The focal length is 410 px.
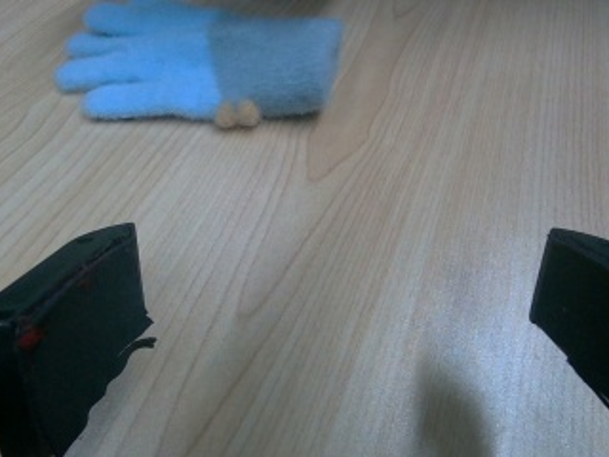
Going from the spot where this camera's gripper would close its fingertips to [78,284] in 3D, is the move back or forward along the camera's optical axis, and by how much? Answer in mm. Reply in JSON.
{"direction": "back", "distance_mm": 48}

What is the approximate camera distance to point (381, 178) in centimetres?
15.8

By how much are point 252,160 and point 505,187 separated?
0.097 meters

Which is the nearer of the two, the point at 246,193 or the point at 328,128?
the point at 246,193

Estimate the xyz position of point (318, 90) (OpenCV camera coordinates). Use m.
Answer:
(0.006, -0.055, 0.164)

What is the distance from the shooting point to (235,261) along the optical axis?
0.135m

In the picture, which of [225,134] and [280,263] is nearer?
[280,263]

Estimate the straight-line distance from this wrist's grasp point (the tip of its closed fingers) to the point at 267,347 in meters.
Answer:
0.033

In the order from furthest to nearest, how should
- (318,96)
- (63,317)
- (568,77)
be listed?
(568,77), (318,96), (63,317)

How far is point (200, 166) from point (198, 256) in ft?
0.135

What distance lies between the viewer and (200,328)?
122 mm

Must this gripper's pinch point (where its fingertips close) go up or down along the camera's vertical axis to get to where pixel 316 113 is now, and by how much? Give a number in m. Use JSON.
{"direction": "up", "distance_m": 0.057}

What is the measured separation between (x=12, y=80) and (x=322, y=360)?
194mm

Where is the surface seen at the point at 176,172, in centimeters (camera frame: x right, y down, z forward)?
(-5.0, -2.2, 15.9)

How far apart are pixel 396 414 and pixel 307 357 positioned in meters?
0.028

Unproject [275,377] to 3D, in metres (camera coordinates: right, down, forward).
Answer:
(-0.008, 0.041, 0.114)

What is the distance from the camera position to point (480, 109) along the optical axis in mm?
182

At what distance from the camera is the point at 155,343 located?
119 mm

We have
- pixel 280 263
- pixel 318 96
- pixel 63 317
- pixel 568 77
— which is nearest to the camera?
pixel 63 317

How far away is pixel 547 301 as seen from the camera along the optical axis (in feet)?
0.283

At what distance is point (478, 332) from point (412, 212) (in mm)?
47

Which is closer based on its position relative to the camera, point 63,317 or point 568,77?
point 63,317

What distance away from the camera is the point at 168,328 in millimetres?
122

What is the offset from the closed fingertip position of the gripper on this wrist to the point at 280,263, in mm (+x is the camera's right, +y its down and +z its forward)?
(-16, 4, 22)

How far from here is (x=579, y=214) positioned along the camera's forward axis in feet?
0.489

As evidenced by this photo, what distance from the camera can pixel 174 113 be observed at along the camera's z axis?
17.2 cm

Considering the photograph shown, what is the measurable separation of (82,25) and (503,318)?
0.806 ft
